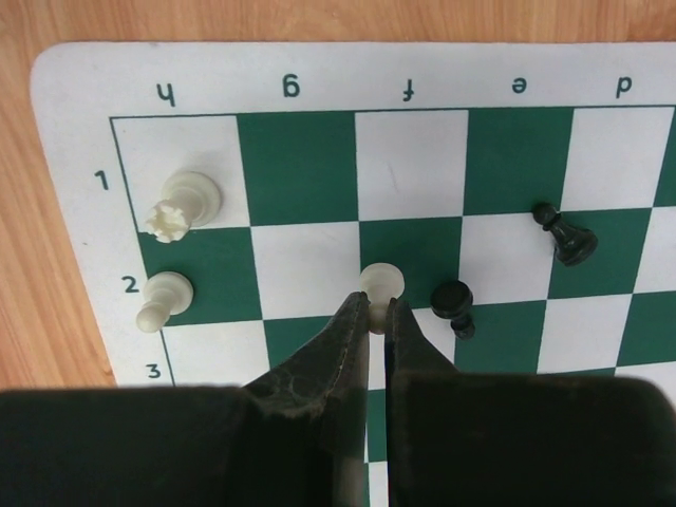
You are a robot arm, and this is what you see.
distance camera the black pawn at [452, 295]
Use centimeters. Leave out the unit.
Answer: 16.5
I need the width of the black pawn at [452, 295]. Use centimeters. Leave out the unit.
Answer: 1.3
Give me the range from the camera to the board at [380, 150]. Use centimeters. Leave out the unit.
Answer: 15.0
